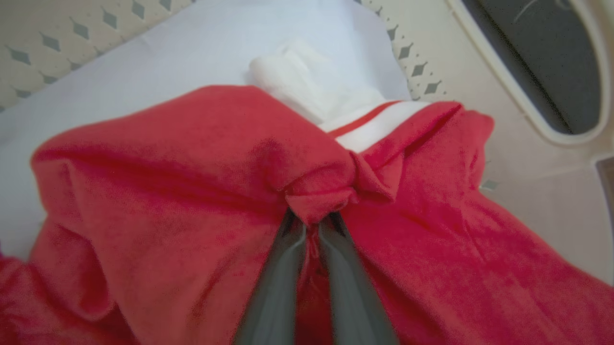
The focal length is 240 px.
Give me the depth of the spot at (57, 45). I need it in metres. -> roughly 0.098 metres
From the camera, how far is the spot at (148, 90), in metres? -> roughly 0.118 metres
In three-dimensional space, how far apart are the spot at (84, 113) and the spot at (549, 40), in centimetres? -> roughly 37.9 centimetres
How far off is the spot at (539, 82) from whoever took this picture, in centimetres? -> roughly 25.3 centimetres
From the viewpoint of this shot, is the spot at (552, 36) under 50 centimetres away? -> yep
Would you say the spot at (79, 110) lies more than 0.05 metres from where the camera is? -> yep
